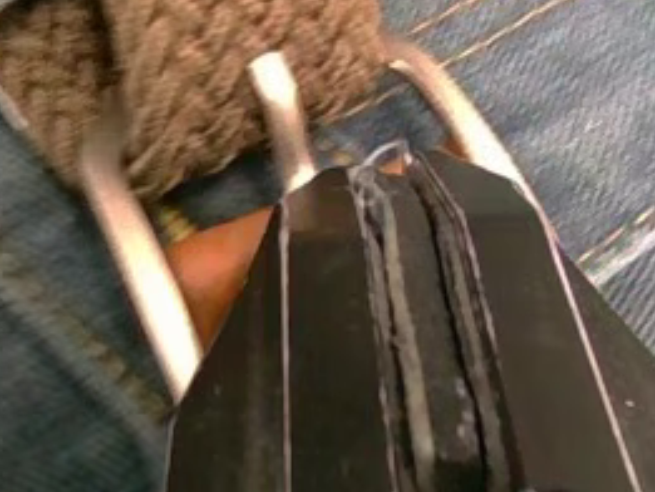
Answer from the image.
the buckle at column 274, row 161–the spot at pixel column 41, row 274 distance: 28 mm
nearer item, the spot at pixel column 412, row 222 vs the buckle at column 274, row 161: The spot at pixel column 412, row 222
distance camera to the spot at pixel column 176, row 445: 65 mm
